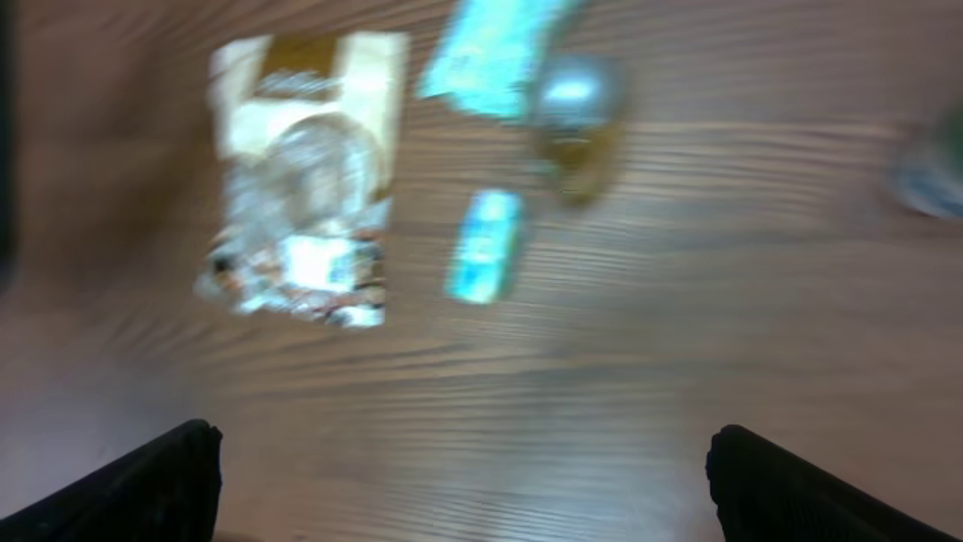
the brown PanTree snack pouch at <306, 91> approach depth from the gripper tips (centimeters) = 32.0
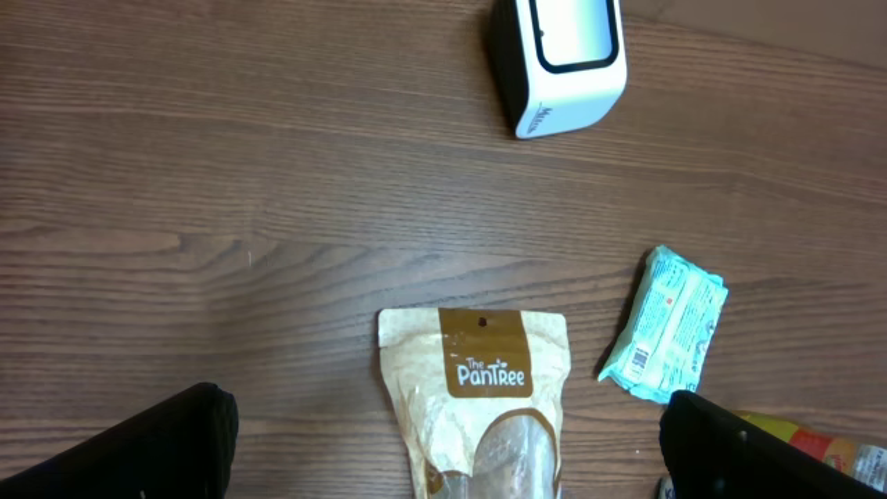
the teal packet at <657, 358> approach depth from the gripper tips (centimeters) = 21.5
